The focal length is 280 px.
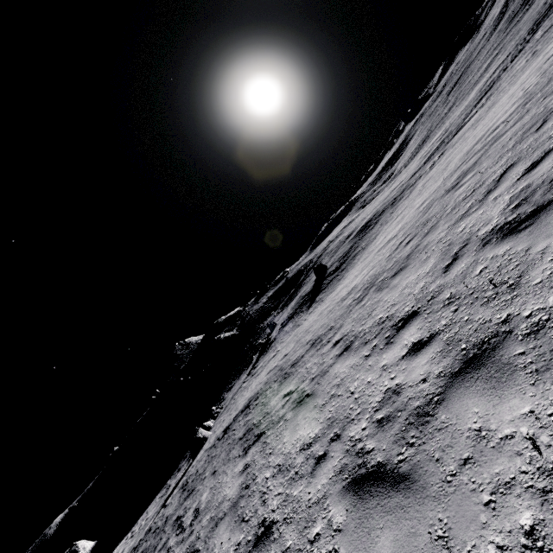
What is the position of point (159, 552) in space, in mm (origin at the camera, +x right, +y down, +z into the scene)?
(-3784, 8924, 8938)

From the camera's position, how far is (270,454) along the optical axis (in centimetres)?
629

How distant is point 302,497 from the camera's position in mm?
3961

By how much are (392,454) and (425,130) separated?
52.1 meters

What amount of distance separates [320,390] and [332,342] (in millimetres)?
2300

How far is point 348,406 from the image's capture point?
4.68m

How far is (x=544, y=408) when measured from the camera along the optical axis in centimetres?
205

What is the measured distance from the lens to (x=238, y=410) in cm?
1577

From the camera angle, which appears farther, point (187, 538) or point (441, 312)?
point (187, 538)

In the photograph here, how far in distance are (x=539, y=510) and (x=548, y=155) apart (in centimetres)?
571

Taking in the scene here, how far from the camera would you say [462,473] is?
2230 mm

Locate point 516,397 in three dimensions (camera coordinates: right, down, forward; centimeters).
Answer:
(198, 100, 229)

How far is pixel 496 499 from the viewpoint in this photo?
191cm

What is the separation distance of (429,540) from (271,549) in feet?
8.65

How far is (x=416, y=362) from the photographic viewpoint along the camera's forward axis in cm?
388

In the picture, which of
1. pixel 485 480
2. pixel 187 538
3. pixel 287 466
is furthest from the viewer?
pixel 187 538

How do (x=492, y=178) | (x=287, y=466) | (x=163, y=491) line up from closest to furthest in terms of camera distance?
(x=287, y=466) → (x=492, y=178) → (x=163, y=491)

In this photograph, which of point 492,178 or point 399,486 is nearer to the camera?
point 399,486

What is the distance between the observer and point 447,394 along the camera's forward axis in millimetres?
2965

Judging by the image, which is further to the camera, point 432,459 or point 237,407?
point 237,407

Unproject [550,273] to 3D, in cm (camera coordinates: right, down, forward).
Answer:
(288, -3, 290)

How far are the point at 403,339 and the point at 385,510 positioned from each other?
8.58 feet

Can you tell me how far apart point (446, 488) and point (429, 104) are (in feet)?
255
